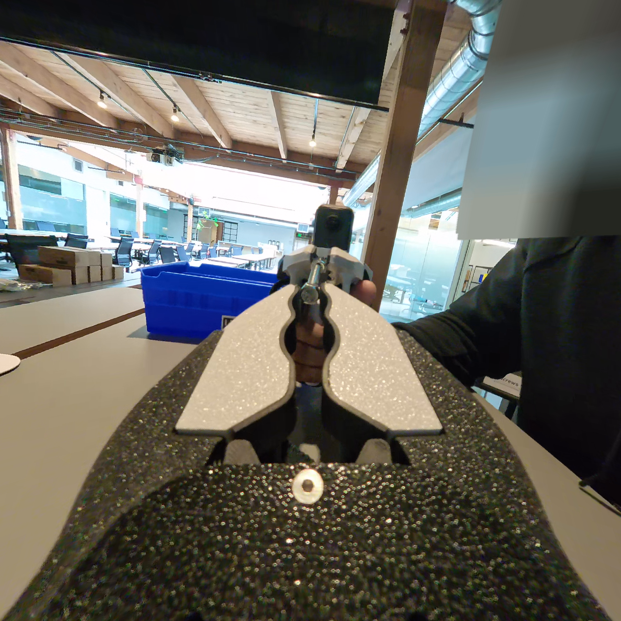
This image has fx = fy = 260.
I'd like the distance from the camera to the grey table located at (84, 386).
10.3 inches
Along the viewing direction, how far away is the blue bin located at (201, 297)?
15.9 inches
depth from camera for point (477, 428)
2.6 inches
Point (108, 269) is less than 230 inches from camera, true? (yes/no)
yes
